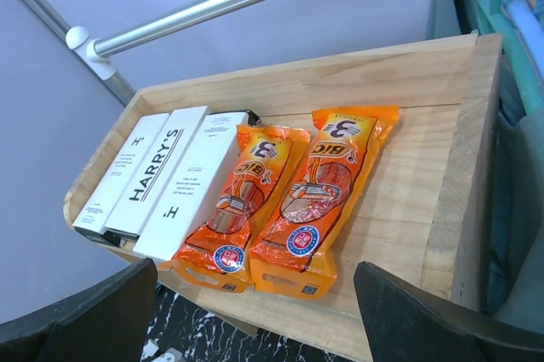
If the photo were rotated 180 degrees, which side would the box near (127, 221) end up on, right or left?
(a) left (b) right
b
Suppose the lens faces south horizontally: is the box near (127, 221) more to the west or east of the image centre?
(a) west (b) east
b
